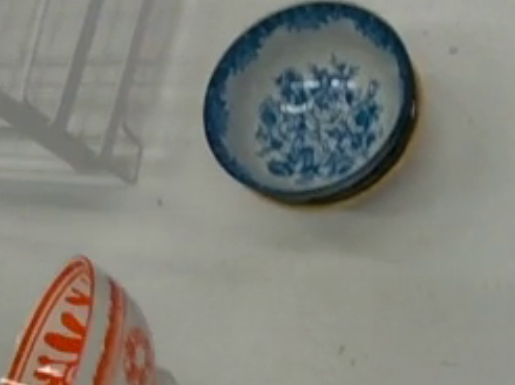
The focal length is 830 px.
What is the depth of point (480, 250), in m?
0.476
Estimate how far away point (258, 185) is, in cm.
47.5
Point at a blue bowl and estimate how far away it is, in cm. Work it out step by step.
Pixel: (312, 95)
Opposite edges: (206, 103), (415, 103)
Size in the image = 415 - 206 = 209 px
Physical size ≈ 12.0 cm
Distance = focal length · physical size / size in the image = 830 · 12.0 / 209 = 47.7 cm
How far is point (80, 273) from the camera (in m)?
0.343
